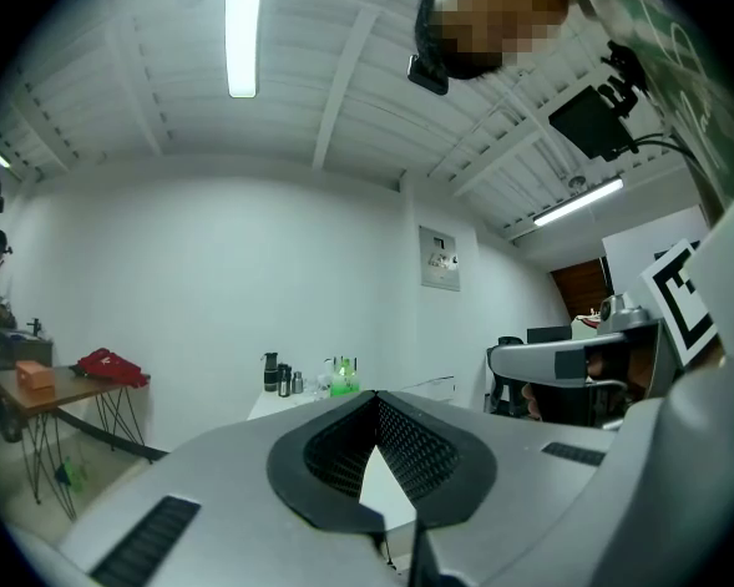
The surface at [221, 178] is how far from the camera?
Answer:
1.292 m.
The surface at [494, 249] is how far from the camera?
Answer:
2.531 m.
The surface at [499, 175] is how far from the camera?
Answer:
1.774 m.
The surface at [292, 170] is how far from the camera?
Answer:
1.562 m.
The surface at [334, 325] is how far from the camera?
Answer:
1.443 m.
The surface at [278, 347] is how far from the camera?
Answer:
1.267 m.
